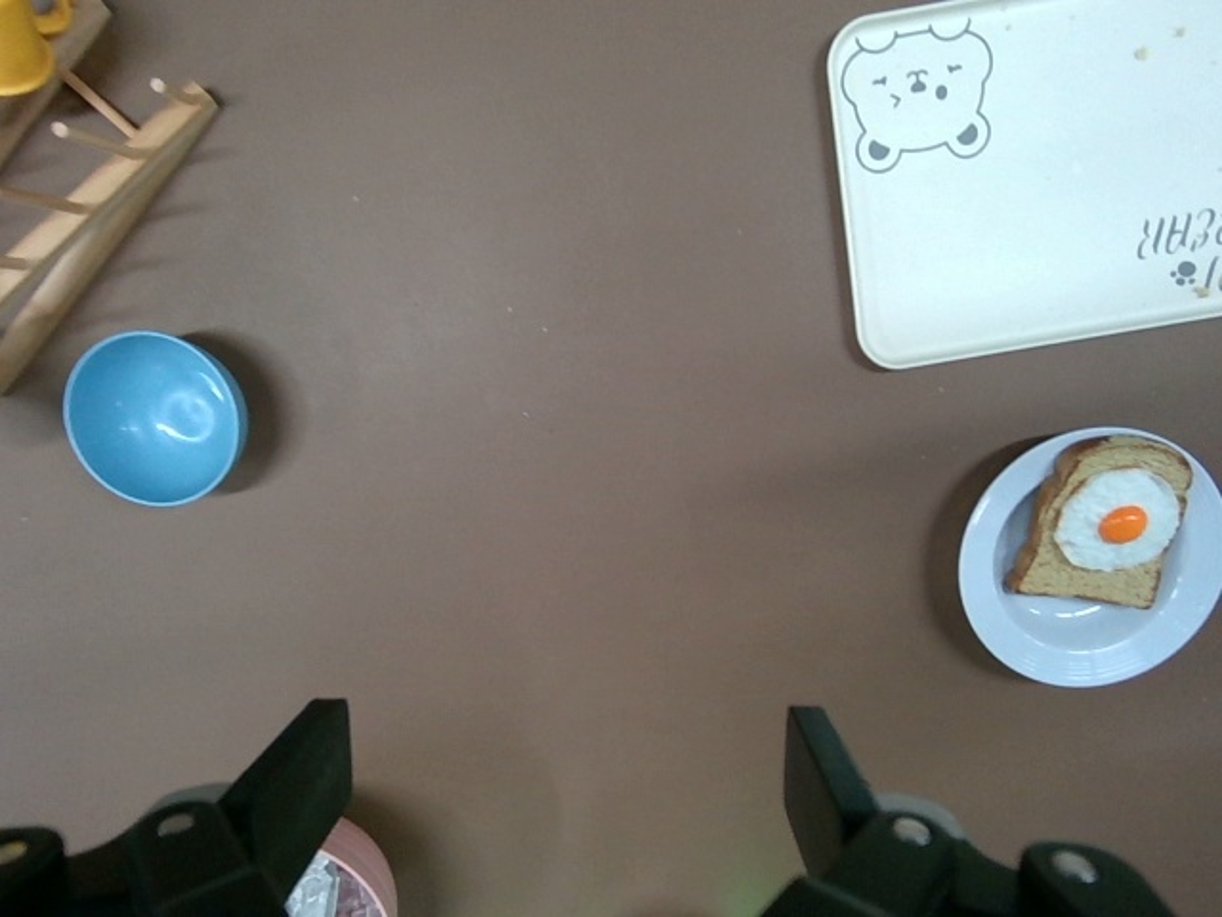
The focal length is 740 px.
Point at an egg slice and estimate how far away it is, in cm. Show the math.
Pixel: (1117, 524)
Endpoints: (1058, 519), (1179, 519)
Apparent size = 1179 - 1058 = 121 px
Physical size: about 9.4 cm
Distance from the camera = focal length * physical size / apparent size = 740 * 9.4 / 121 = 57.5 cm
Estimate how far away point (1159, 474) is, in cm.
56.6
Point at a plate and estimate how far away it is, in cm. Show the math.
Pixel: (1058, 640)
Endpoints: (1090, 428), (1090, 686)
Apparent size = 686 - 428 = 258 px
Physical size: about 22.0 cm
Distance from the camera = focal length * physical size / apparent size = 740 * 22.0 / 258 = 63.1 cm
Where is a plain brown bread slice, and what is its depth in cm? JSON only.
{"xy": [1041, 572], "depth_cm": 58.8}
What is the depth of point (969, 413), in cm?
61.3
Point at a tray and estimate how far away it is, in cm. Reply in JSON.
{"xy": [1028, 148], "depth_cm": 57.5}
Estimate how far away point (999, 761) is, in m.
0.67
